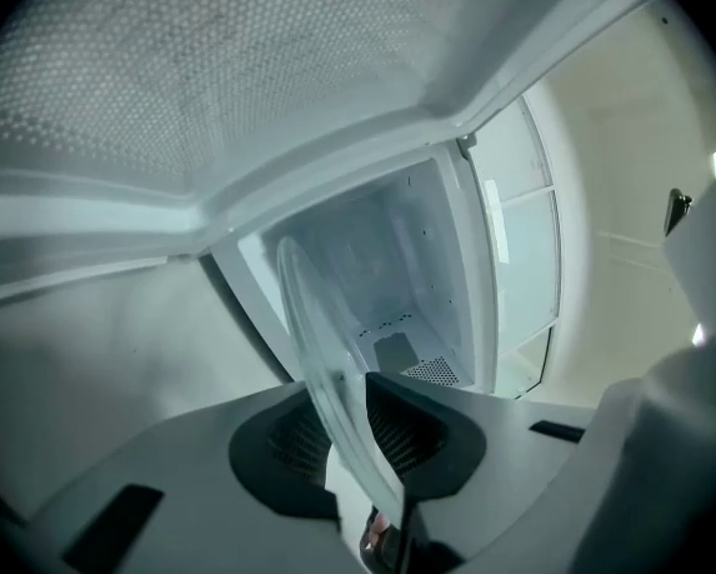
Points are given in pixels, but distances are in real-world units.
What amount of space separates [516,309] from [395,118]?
5.042 feet

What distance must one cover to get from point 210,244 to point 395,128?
159 millimetres

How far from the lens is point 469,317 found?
0.625ft

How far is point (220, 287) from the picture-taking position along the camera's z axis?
6.34 inches

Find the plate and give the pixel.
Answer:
[320,364]

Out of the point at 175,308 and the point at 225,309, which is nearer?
the point at 175,308

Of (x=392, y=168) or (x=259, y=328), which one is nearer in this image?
(x=392, y=168)

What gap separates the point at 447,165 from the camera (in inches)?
5.19

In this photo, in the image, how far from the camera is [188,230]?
10.1 cm

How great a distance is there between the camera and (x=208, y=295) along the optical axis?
0.146m

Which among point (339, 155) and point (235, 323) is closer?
point (339, 155)

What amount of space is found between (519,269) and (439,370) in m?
1.229

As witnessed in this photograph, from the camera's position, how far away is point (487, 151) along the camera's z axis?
31.82 inches

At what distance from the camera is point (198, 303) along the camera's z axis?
0.133 metres

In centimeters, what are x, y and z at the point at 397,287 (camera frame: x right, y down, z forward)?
(9.4, 0.0, 43.9)

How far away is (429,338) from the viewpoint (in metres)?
0.348

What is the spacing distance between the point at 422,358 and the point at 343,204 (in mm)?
329

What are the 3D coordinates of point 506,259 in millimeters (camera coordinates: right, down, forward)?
(929, -168, 1007)
